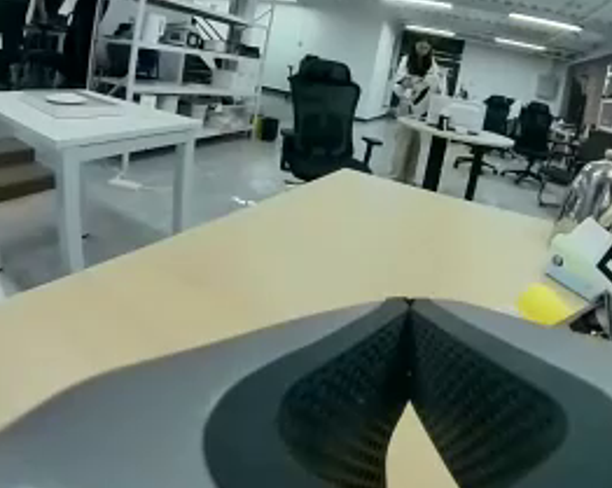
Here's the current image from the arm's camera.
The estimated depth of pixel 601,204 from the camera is 20.7 in.
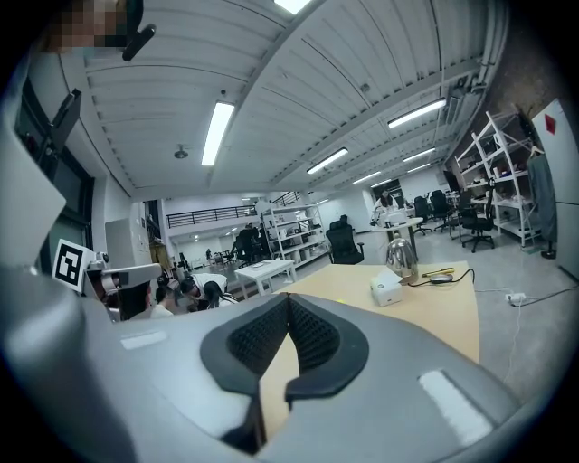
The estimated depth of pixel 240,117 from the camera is 55.4 in.
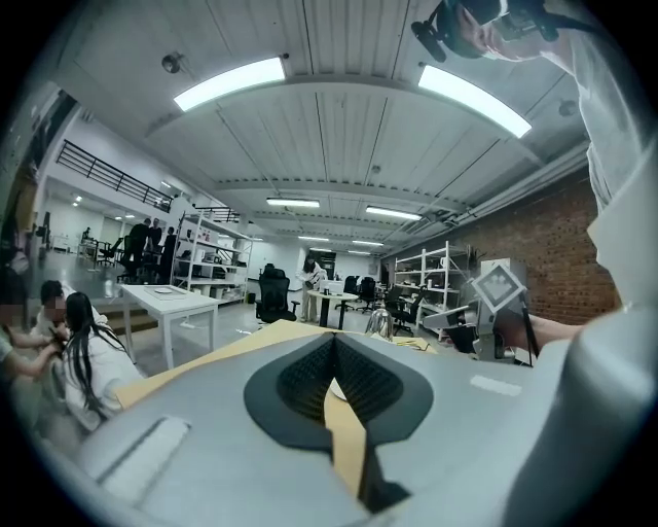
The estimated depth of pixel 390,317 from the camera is 30.2 in.
